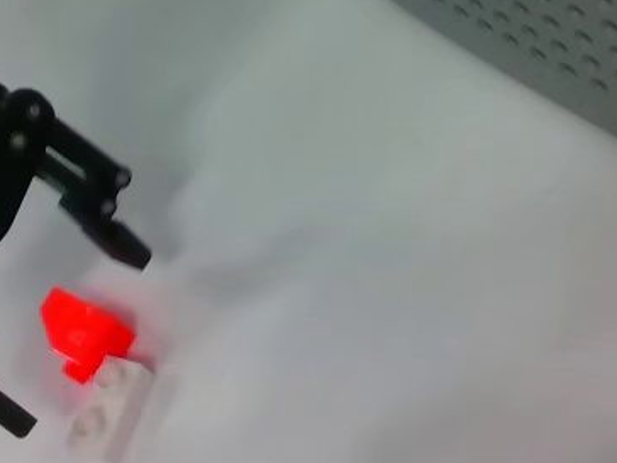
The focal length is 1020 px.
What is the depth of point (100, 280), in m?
0.371
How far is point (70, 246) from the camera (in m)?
0.388
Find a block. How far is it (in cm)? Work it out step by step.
Pixel: (90, 334)
Edge pixels: (63, 353), (100, 307)
Apparent size = sqrt((100 - 63)^2 + (353 - 307)^2) = 59 px
Actual size: about 1.9 cm
Distance from the camera = focal length * actual size / apparent size = 1020 * 1.9 / 59 = 32.8 cm
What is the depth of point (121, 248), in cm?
33.8
